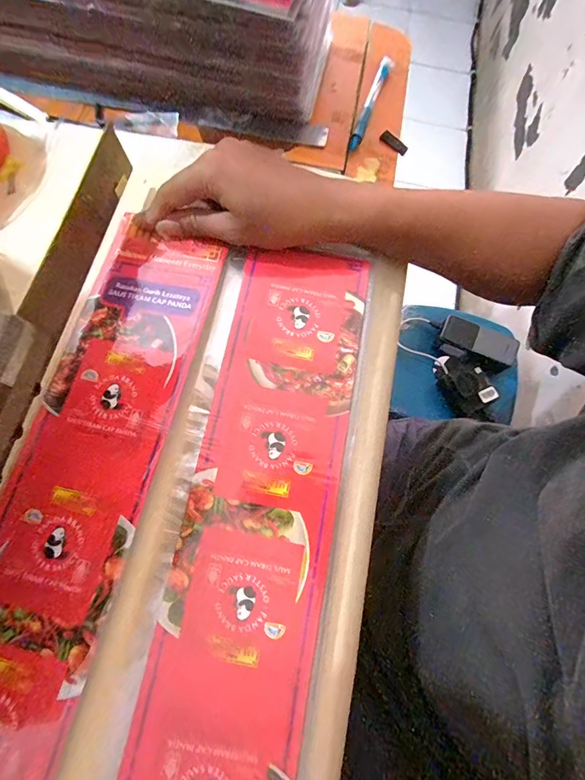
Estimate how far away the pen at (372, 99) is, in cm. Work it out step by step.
Edges: (389, 57), (349, 153)
True size across the view ≈ 10.5 cm
Size in pixels = √((389 − 349)² + (153 − 57)²) = 104 px
Focal length ≈ 390 px
Distance = focal length × true size ÷ size in pixels = 390 × 10.5 ÷ 104 = 39.4 cm
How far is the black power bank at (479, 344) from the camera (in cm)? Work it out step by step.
Edges: (442, 328), (517, 353)
True size across the view ≈ 13.8 cm
Size in pixels = √((517 − 442)² + (353 − 328)²) = 79 px
Distance = focal length × true size ÷ size in pixels = 390 × 13.8 ÷ 79 = 68.1 cm
